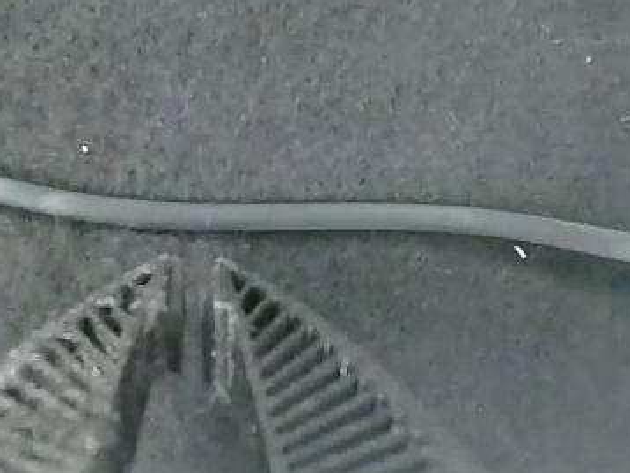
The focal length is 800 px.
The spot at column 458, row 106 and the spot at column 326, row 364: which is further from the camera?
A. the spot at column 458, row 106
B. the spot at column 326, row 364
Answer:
A
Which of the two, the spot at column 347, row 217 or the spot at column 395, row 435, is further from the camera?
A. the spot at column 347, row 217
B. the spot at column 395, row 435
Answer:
A
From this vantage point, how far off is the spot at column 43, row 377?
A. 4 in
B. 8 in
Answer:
A
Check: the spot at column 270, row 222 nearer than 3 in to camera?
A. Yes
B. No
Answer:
B
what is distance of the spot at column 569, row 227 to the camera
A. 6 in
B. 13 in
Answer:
A
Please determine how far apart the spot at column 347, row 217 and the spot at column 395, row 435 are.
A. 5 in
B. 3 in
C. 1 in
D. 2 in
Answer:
D
